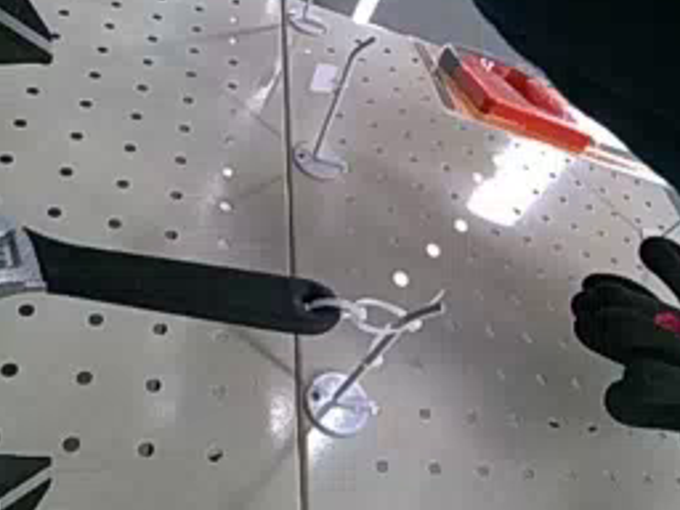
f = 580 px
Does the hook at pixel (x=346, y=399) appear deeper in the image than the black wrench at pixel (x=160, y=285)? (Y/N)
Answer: Y
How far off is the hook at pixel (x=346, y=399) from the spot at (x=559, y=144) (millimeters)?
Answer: 202
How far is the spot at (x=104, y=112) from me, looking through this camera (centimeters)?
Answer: 33.7
